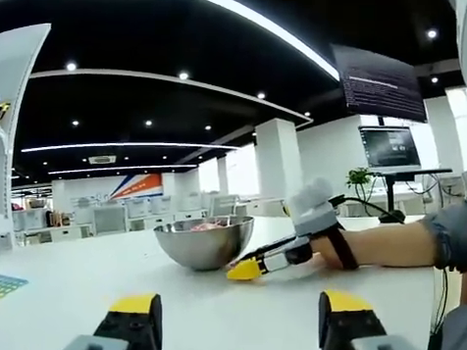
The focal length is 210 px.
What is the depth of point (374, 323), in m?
0.07
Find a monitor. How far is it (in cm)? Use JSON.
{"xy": [381, 84], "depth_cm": 71.9}
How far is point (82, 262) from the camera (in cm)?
42.2
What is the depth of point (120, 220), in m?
2.04
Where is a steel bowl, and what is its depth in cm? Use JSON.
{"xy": [201, 251], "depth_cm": 32.1}
